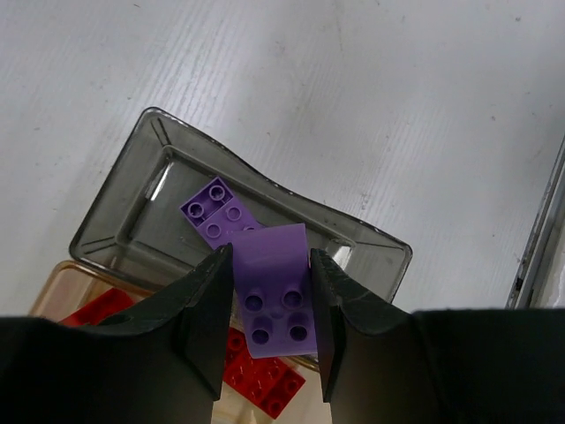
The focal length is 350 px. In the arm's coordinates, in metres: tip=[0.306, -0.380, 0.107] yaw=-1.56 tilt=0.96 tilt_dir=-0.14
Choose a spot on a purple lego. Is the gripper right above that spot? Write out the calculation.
Purple lego: at (278, 283)
Where the gripper would land: (271, 254)
Error right in the image ≈ 0.002 m
Error up in the image ≈ -0.012 m
Image right, in the arm's axes = (cos(yaw), sin(yaw)) = (cos(-1.56), sin(-1.56)) = (0.011, -1.000)
Image up, in the arm's axes = (-sin(yaw), cos(yaw)) = (1.000, 0.011)
Move = error right × image right + error up × image up = 0.002 × (0.011, -1.000) + (-0.012) × (1.000, 0.011) = (-0.012, -0.002) m
New position = tip + move = (0.306, -0.380) + (-0.012, -0.002) = (0.294, -0.382) m
Distance to move = √((-0.012)² + (-0.002)²) = 0.012 m
Lined up (within 0.02 m)? 0.012 < 0.02, so yes
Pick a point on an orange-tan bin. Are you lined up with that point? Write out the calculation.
Orange-tan bin: at (51, 284)
Where the gripper would land: (271, 254)
Error right in the image ≈ -0.094 m
Error up in the image ≈ -0.013 m
Image right, in the arm's axes = (cos(yaw), sin(yaw)) = (cos(-1.56), sin(-1.56)) = (0.011, -1.000)
Image up, in the arm's axes = (-sin(yaw), cos(yaw)) = (1.000, 0.011)
Move = error right × image right + error up × image up = -0.094 × (0.011, -1.000) + (-0.013) × (1.000, 0.011) = (-0.014, 0.094) m
New position = tip + move = (0.306, -0.380) + (-0.014, 0.094) = (0.292, -0.286) m
Distance to move = √((-0.014)² + 0.094²) = 0.095 m
Lined up (within 0.02 m)? 0.095 ≥ 0.02, so no
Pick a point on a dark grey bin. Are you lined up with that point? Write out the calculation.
Dark grey bin: at (381, 254)
Where the gripper would land: (271, 254)
Error right in the image ≈ 0.100 m
Error up in the image ≈ -0.007 m
Image right, in the arm's axes = (cos(yaw), sin(yaw)) = (cos(-1.56), sin(-1.56)) = (0.011, -1.000)
Image up, in the arm's axes = (-sin(yaw), cos(yaw)) = (1.000, 0.011)
Move = error right × image right + error up × image up = 0.100 × (0.011, -1.000) + (-0.007) × (1.000, 0.011) = (-0.006, -0.100) m
New position = tip + move = (0.306, -0.380) + (-0.006, -0.100) = (0.300, -0.480) m
Distance to move = √((-0.006)² + (-0.100)²) = 0.100 m
Lined up (within 0.02 m)? 0.100 ≥ 0.02, so no
